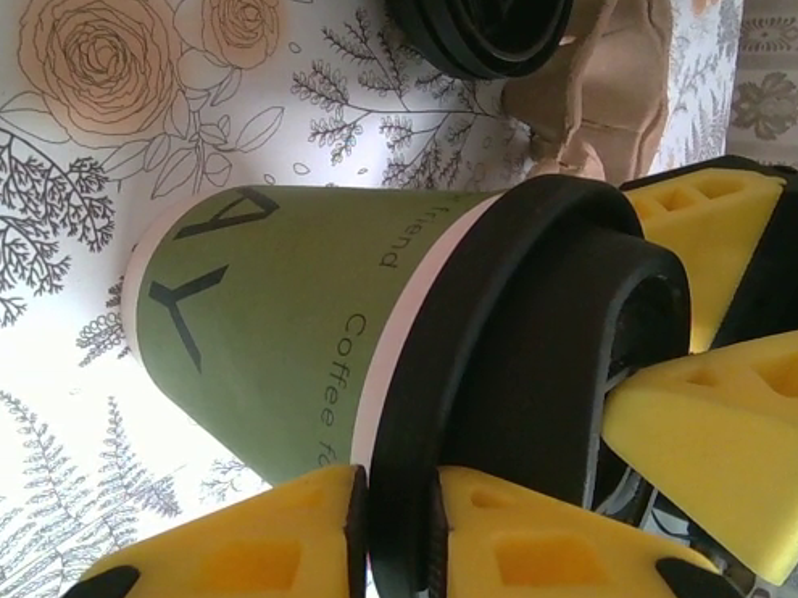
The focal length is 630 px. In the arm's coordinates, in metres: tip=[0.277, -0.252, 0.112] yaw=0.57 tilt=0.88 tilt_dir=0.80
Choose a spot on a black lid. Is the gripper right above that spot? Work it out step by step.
Black lid: at (539, 347)
Going straight down, the gripper lands at: (306, 450)
Offset right in the image: about 0.015 m
Offset up in the image: about 0.022 m
Image right, in the arm's axes = (cos(yaw), sin(yaw)) = (cos(0.57), sin(0.57)) = (0.842, 0.540)
Image up, in the arm's axes = (-sin(yaw), cos(yaw)) = (-0.540, 0.842)
Move = offset right * image right + offset up * image up = 0.015 * (0.842, 0.540) + 0.022 * (-0.540, 0.842) = (0.001, 0.027) m
Goal = tip + move = (0.277, -0.252) + (0.001, 0.027) = (0.278, -0.225) m
Distance to move = sqrt(0.001^2 + 0.027^2) = 0.027 m
Lined up (within 0.02 m)? 0.027 >= 0.02, so no
